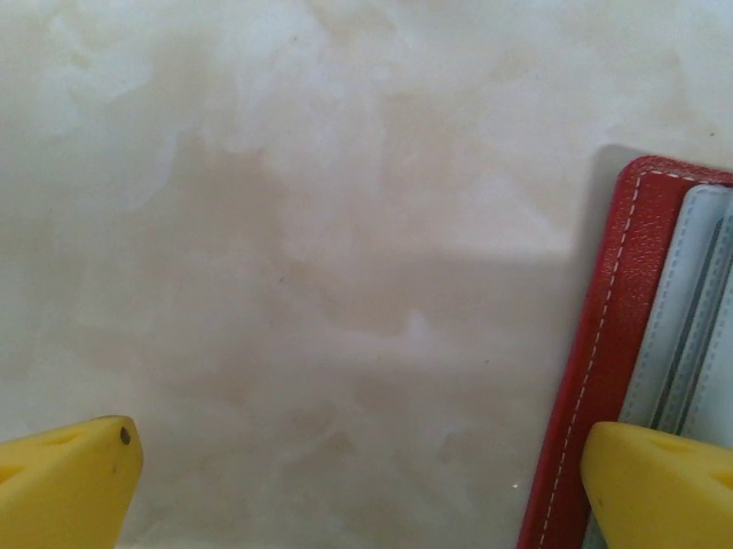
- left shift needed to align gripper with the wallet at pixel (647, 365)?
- nope
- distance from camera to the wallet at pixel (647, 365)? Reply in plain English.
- 9.2 cm or so.
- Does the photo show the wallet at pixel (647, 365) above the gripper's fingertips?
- Yep.
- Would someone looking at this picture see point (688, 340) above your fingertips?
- Yep.
